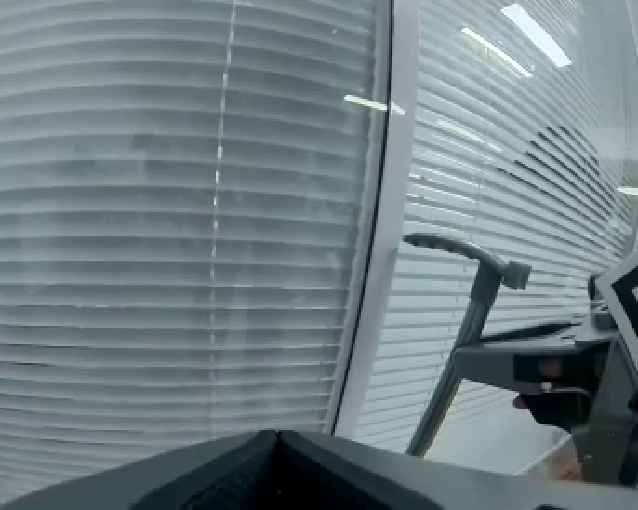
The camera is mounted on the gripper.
- Estimate depth: pixel <332, 120>. Measure in centimetres. Round it. Use a full sentence.
- The depth at pixel <332, 120> is 26 cm.
- Which is farther from the spot the photo was taken from, pixel <155, 270> or pixel <369, 367>? Use a full sentence.
- Of pixel <155, 270> and pixel <369, 367>, the camera is farther from pixel <369, 367>.
- depth of pixel <452, 302>
Measure in centimetres. Round it. Use a full sentence.
- From the viewpoint of this photo, pixel <452, 302> is 38 cm away.
- Which of pixel <270, 164> or pixel <449, 455> is the shorter distance from the camera? Use a full sentence.
- Between pixel <449, 455> and pixel <270, 164>, the nearer to the camera turns out to be pixel <270, 164>.
- How far off is pixel <374, 211> from whoever took this picture? Measure in centimetres. Round it. Use a full sentence.
- The camera sees pixel <374, 211> at a depth of 30 cm.
